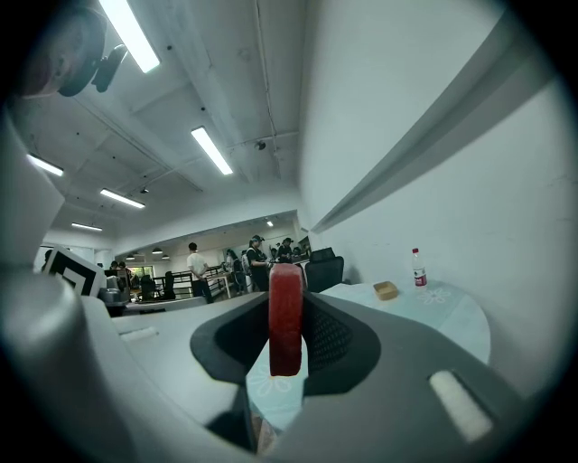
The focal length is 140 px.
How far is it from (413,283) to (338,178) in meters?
1.065

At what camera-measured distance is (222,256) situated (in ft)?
17.018

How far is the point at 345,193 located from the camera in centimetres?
117.6

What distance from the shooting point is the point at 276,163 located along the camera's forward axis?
3.007 metres

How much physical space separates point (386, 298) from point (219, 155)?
2670mm

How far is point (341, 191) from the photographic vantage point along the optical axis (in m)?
1.236

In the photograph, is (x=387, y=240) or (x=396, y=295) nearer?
(x=396, y=295)

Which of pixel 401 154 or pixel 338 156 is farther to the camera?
pixel 338 156

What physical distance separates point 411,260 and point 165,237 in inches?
218.01

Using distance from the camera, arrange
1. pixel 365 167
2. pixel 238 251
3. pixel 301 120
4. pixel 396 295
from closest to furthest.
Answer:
1. pixel 396 295
2. pixel 365 167
3. pixel 301 120
4. pixel 238 251

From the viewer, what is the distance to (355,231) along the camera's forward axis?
1458 mm

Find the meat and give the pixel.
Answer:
(284, 322)

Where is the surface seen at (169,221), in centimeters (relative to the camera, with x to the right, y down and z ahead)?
(-384.8, -25.0, 354.0)

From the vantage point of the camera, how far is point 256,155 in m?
2.657

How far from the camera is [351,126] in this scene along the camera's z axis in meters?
0.787

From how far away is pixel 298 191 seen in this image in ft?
11.978

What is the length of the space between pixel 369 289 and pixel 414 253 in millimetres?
382

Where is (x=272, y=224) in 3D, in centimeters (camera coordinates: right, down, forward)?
(-71.5, -17.2, 555.1)
